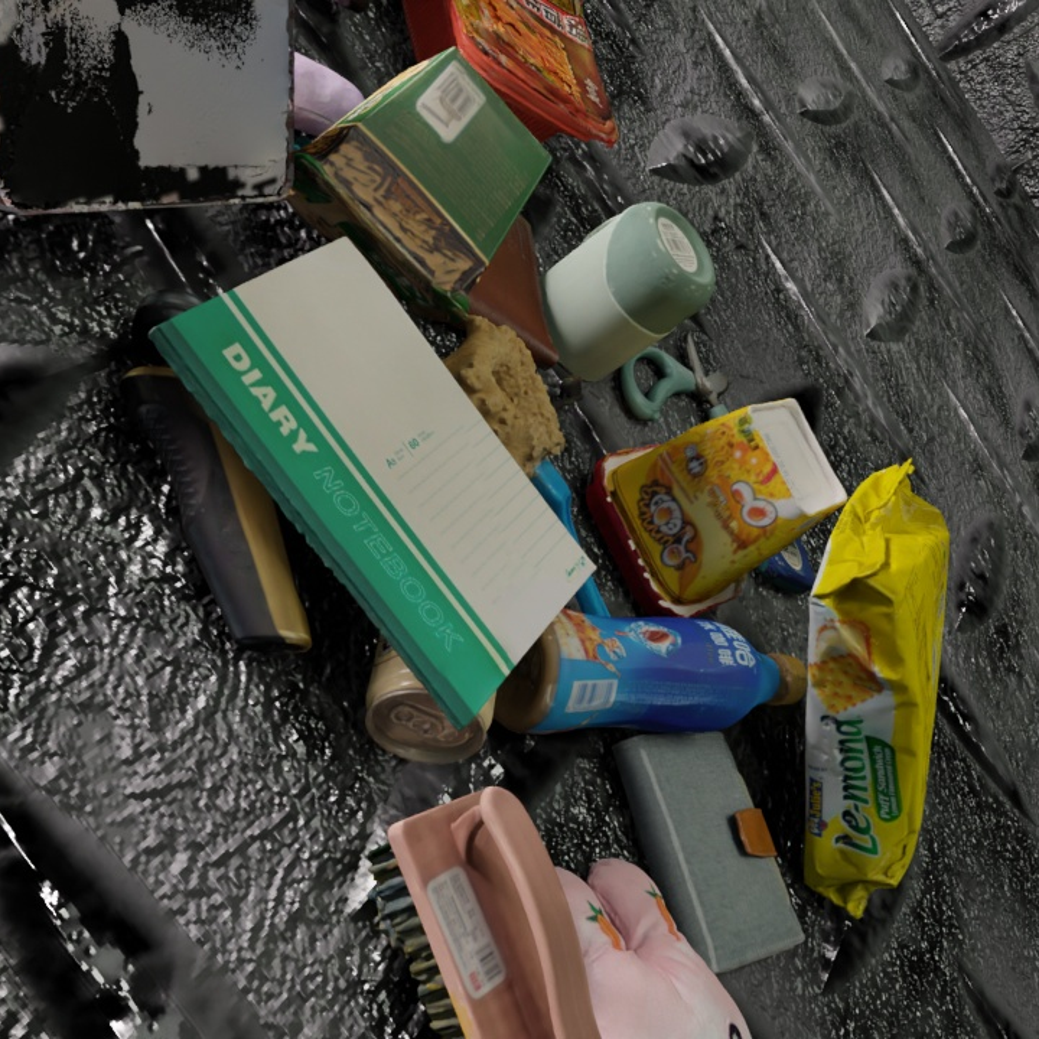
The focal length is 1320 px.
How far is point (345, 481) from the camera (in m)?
0.60
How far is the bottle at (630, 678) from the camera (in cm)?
72.5
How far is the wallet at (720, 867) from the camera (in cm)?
73.6
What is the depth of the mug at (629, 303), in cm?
89.8
